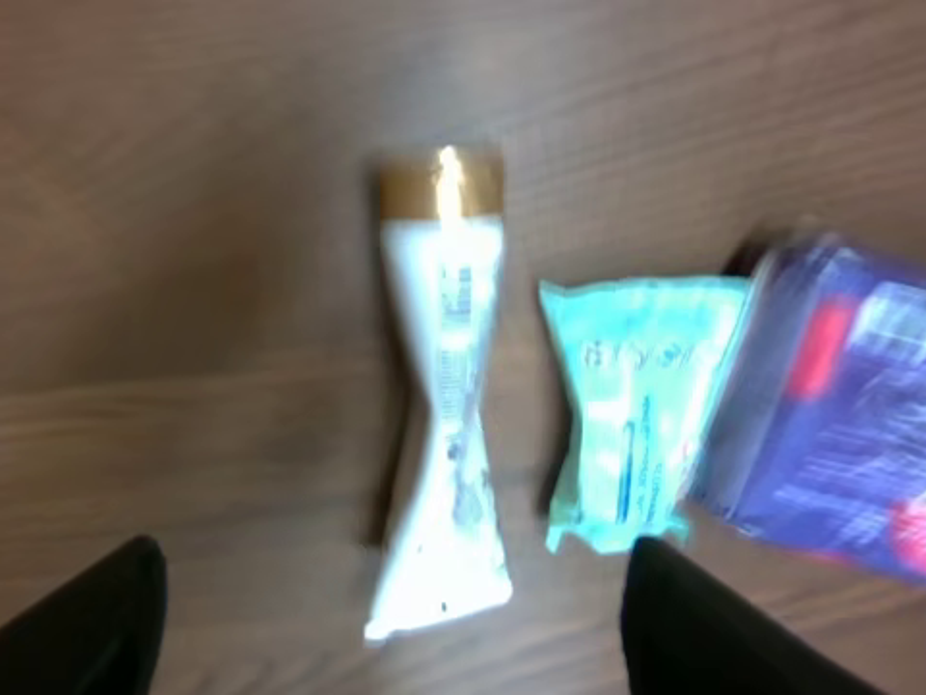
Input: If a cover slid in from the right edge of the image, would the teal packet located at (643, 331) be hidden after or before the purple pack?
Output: after
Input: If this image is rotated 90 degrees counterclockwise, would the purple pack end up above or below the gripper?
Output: above
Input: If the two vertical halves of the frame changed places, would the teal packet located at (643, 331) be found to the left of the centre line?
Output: yes
